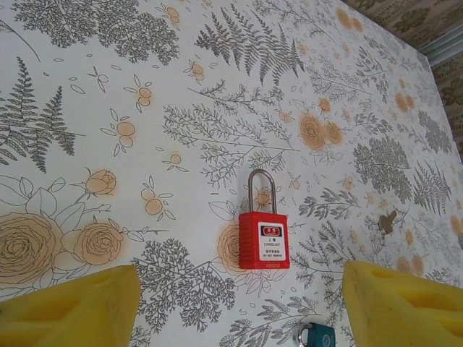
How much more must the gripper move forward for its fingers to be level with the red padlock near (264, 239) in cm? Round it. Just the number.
11

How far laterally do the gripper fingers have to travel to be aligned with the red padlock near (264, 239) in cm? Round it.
2 to the right

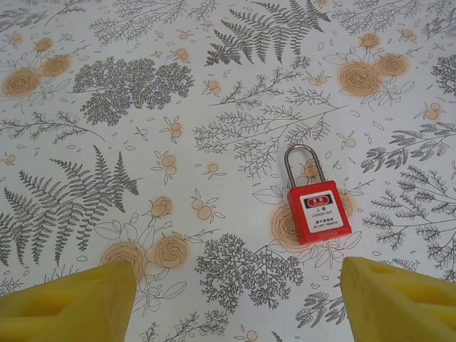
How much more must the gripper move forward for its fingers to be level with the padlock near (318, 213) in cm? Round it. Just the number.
11

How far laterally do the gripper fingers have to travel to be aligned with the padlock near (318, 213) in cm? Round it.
7 to the right

